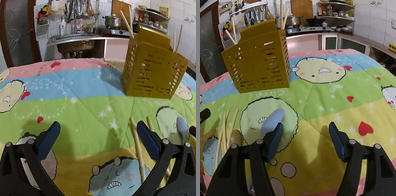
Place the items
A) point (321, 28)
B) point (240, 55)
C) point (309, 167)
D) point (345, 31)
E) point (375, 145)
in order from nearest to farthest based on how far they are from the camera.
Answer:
point (375, 145) < point (309, 167) < point (240, 55) < point (321, 28) < point (345, 31)

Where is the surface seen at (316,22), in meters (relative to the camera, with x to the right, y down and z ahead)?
(0.253, -1.137, 1.026)

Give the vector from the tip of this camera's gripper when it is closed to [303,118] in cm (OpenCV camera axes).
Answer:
(-0.2, -0.5, 2.1)

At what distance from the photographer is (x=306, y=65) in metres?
0.264

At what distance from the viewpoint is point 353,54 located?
304 millimetres

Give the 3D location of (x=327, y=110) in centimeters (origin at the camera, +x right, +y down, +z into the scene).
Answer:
(4.8, 2.1, 15.0)

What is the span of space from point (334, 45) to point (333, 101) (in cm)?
147.5

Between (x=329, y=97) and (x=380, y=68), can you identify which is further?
(x=380, y=68)

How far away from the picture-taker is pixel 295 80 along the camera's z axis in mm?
225

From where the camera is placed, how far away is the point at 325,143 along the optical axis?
0.376 ft

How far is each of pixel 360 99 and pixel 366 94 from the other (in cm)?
2.5

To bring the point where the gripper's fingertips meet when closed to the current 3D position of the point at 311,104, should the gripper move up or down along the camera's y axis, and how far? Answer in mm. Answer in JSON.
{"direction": "up", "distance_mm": 27}

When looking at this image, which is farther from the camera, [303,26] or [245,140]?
[303,26]

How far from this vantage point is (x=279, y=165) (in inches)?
3.92

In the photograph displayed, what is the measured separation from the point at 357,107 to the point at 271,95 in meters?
0.174

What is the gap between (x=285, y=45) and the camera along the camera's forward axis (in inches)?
7.51

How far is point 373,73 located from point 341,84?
5.34 inches

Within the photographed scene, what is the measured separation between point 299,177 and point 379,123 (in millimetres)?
147

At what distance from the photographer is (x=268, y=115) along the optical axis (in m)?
0.160

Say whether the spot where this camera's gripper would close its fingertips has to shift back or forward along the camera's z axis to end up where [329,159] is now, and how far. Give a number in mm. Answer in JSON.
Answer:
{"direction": "back", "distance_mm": 32}

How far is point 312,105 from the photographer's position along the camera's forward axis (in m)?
0.163

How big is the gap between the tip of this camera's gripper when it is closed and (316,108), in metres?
0.040

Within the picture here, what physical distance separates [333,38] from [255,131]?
1.543 m

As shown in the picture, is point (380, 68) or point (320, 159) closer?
point (320, 159)

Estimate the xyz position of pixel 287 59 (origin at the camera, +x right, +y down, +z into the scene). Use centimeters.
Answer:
(-2.7, -9.6, 21.8)

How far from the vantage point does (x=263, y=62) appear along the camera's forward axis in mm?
174

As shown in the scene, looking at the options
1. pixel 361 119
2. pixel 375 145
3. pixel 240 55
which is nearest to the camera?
pixel 375 145
